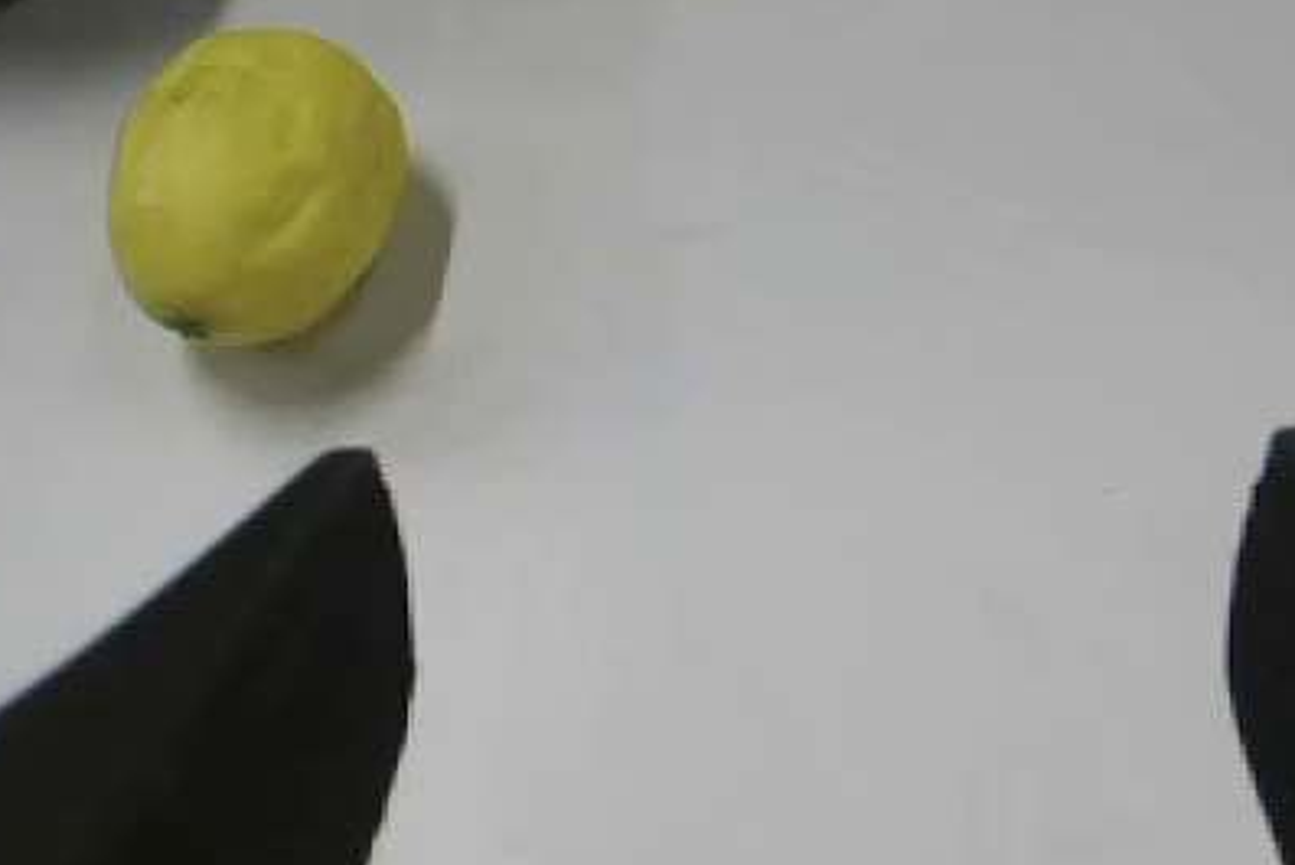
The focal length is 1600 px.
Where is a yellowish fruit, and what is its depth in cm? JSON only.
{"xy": [259, 184], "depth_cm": 37.9}
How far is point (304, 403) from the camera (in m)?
0.408
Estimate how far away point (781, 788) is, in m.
0.344
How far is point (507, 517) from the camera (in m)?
0.387
